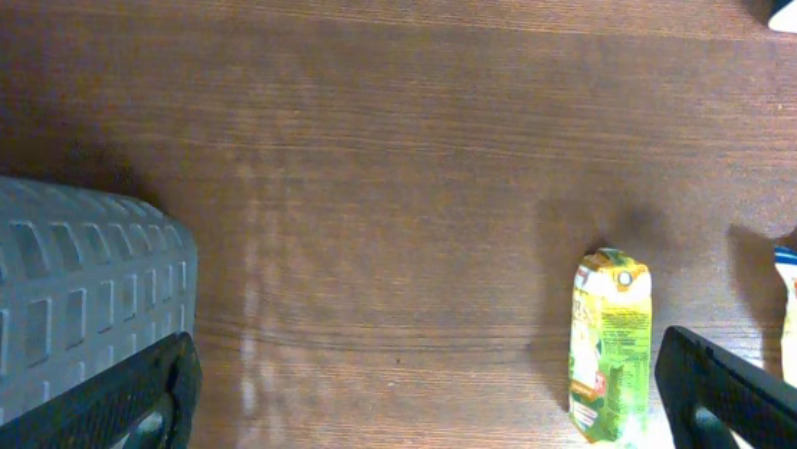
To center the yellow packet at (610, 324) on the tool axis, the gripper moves 5 inches to the right and 6 inches down.
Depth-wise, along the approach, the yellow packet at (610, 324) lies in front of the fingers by 7 inches.
